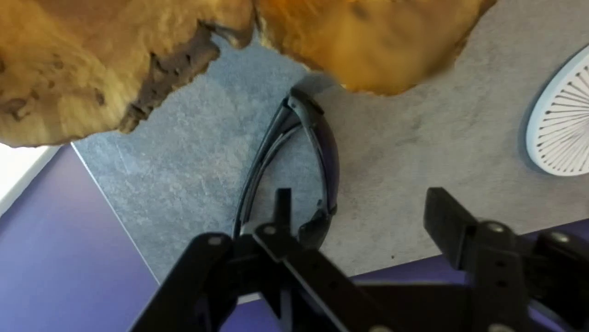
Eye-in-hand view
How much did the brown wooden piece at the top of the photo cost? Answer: I can't tell its price from the photo.
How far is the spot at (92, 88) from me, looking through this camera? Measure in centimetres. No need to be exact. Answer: 12 centimeters
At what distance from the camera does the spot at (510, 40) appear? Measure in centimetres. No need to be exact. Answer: 19 centimeters
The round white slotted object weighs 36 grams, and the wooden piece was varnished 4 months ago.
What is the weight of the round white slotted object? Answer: It weighs 36 grams.
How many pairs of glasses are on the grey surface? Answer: One pair
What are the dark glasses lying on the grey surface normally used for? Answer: They are normally worn to shield the eyes from bright light.
